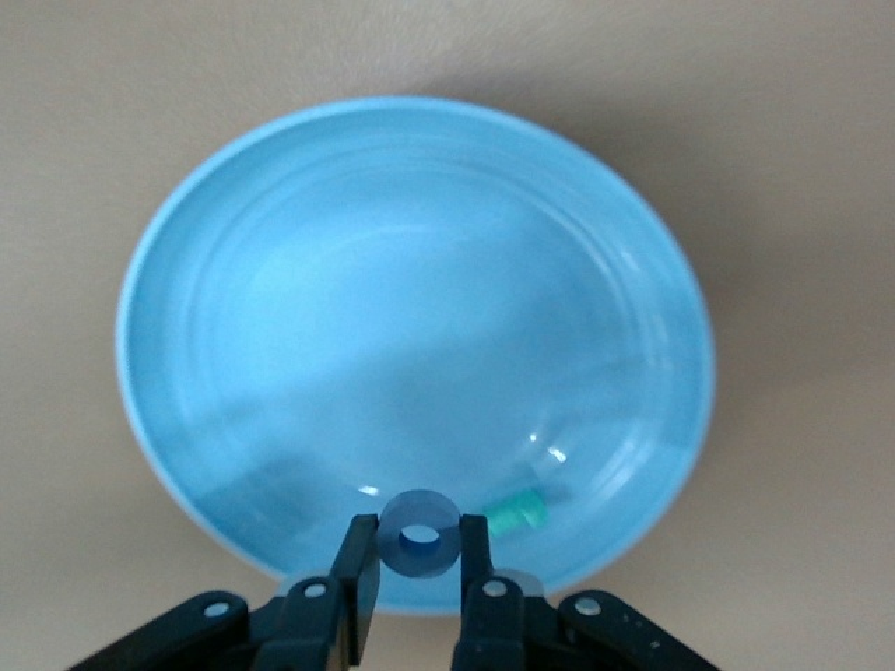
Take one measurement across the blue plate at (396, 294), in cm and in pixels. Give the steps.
True size ≈ 18.9 cm
Edge pixels: (118, 323), (712, 357)
Size in the image = √((712 − 118)² + (357 − 323)²) = 595 px
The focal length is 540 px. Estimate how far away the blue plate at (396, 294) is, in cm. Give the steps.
Depth = focal length × true size ÷ size in the image = 540 × 18.9 ÷ 595 = 17.2 cm
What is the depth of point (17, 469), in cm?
23.4
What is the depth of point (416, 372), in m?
0.202
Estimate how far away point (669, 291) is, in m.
0.168
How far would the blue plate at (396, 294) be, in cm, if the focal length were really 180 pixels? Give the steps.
Depth = focal length × true size ÷ size in the image = 180 × 18.9 ÷ 595 = 5.7 cm
